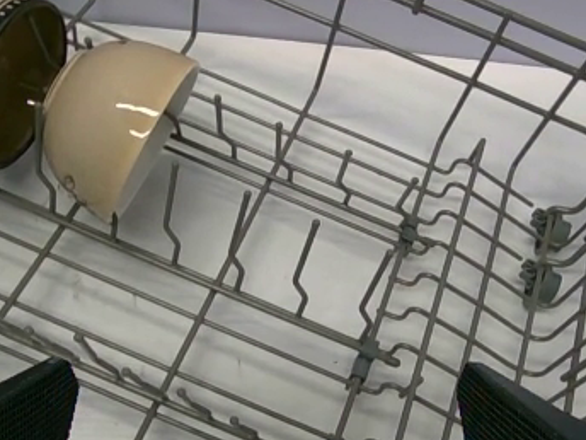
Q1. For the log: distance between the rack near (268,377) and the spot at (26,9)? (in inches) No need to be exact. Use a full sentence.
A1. The rack near (268,377) and the spot at (26,9) are 10 inches apart.

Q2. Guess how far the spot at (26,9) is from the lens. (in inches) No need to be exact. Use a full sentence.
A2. Measured from the camera, the spot at (26,9) is 16 inches away.

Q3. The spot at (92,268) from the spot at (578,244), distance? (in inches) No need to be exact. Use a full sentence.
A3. The Euclidean distance from the spot at (92,268) to the spot at (578,244) measures 15 inches.

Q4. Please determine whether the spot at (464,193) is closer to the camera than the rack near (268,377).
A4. No.

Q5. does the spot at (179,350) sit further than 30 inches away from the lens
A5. No.

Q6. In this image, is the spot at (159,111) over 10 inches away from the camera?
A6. Yes.

